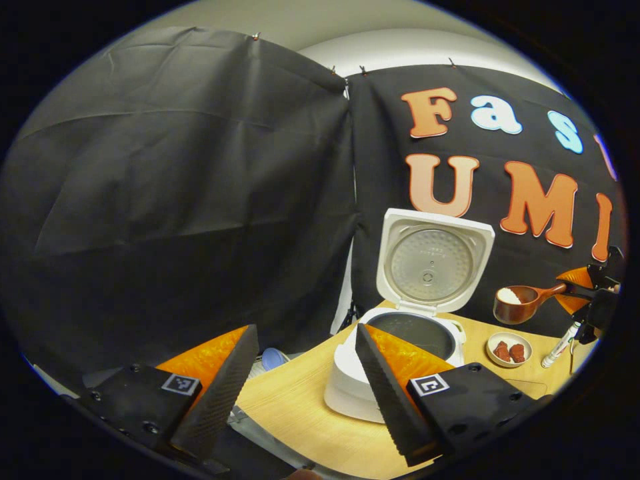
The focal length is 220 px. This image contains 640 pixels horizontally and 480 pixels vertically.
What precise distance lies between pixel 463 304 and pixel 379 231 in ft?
2.44

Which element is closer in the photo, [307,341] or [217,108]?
[217,108]

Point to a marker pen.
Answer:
(561,344)

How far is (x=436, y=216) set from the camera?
38.5 cm

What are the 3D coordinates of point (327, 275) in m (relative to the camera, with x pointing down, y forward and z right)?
(0.215, 1.117, 0.038)

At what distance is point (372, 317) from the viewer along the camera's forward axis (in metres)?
0.45

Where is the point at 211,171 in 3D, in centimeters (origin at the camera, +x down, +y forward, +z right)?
(-22.7, 52.4, -30.9)

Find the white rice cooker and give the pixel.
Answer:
[351,384]

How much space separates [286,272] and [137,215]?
2.053ft

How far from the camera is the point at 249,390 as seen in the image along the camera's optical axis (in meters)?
0.33

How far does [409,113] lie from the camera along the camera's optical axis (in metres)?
0.80

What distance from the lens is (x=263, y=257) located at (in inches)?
29.84

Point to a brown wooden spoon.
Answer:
[525, 297]

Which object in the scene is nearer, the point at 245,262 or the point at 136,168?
the point at 136,168

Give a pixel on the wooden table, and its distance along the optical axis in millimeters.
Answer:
(293, 400), 322 millimeters

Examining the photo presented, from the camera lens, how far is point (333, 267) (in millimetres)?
1141

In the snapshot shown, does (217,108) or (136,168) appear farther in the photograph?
(217,108)

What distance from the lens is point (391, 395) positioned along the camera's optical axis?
0.217ft

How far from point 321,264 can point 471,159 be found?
0.89m

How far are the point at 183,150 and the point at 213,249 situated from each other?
34.5 centimetres

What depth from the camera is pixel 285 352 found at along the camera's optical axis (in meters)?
1.21
